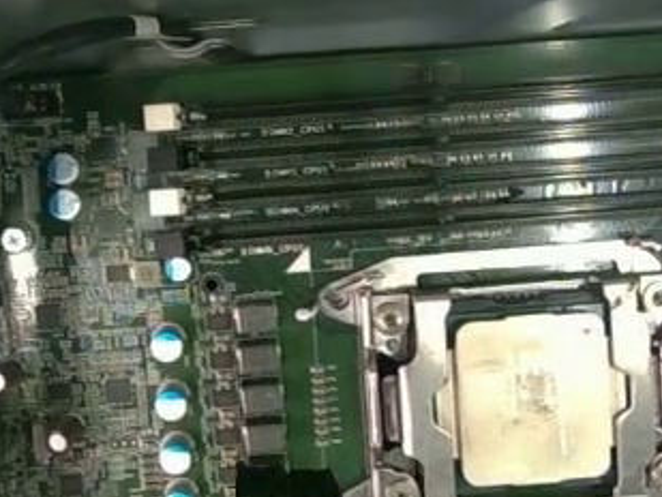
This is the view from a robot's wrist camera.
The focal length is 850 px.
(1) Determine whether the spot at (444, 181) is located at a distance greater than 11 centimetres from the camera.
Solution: Yep.
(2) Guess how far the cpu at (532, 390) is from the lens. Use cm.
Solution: Approx. 22.8 centimetres.
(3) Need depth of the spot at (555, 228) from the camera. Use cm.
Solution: Approx. 23.1 centimetres.
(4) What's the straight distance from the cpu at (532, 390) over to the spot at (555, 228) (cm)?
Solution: Approx. 4.3 centimetres.
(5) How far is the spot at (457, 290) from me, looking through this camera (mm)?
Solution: Approx. 227 millimetres.
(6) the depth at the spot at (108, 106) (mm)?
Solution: Approx. 215 millimetres.
